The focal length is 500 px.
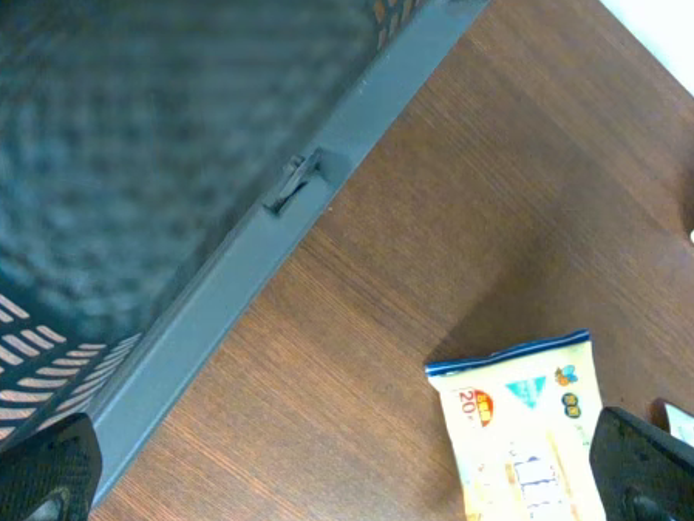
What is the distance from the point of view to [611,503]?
0.090 metres

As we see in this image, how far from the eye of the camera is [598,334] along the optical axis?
495mm

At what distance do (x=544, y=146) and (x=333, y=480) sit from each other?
0.375 m

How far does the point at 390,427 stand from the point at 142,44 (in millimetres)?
378

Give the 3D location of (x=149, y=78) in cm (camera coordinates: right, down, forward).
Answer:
(-15.6, -14.4, 39.4)

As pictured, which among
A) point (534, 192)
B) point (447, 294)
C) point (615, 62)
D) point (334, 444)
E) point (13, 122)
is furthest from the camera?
point (615, 62)

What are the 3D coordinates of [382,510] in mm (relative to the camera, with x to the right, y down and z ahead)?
(31, 216, 431)

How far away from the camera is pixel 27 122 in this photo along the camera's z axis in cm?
37.0

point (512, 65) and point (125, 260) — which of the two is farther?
point (512, 65)

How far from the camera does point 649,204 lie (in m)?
0.524

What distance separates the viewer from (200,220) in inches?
15.33

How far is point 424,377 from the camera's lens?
0.450m

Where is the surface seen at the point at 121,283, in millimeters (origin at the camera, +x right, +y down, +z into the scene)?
(-168, 17, 372)

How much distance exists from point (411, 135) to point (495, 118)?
91 millimetres

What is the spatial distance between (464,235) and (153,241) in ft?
0.894

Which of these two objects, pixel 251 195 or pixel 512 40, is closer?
pixel 251 195

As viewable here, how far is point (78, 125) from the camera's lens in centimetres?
37.8

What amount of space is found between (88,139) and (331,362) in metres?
0.261

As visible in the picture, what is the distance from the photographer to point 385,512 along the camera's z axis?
0.431 meters

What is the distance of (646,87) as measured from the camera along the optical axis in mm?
538

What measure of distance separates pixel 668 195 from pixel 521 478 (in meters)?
0.337

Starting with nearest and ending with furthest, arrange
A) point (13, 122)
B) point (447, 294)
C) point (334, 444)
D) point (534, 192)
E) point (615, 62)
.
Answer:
point (13, 122) < point (334, 444) < point (447, 294) < point (534, 192) < point (615, 62)

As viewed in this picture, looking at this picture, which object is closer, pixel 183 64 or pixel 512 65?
pixel 183 64
